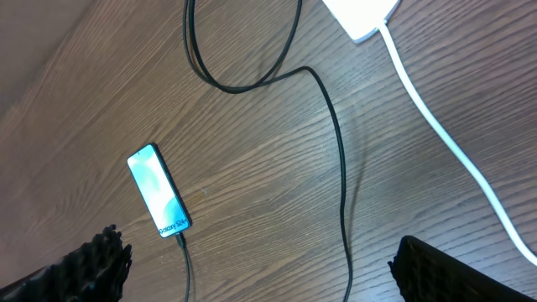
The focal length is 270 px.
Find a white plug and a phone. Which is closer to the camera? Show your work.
White plug: pixel (361, 15), depth ≈ 29.4 cm
Phone: pixel (146, 164), depth ≈ 46.9 cm
Depths: 29.4 < 46.9
Closer: white plug
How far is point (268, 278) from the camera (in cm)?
41.5
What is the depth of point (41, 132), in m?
0.590
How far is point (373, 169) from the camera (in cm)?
33.4
